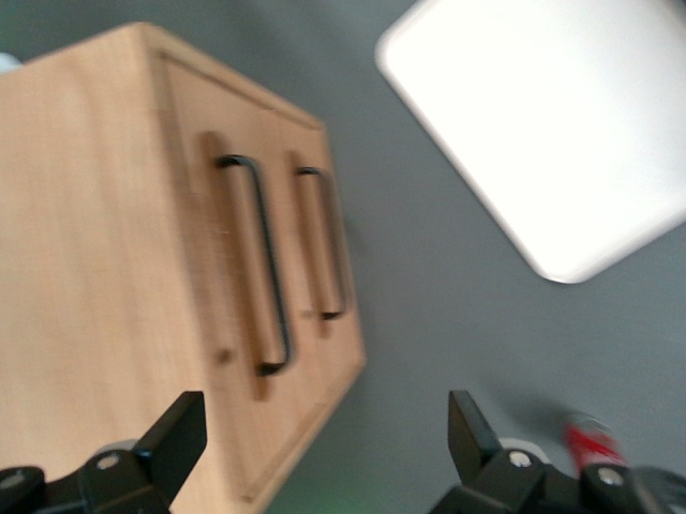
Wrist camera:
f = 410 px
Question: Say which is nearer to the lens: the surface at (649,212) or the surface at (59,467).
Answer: the surface at (59,467)

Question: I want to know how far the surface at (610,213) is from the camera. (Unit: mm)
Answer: 479 millimetres

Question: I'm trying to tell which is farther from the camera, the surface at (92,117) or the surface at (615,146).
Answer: the surface at (615,146)

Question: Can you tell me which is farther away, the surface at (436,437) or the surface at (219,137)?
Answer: the surface at (436,437)

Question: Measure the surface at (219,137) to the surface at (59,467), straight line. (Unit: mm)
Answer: 279 millimetres

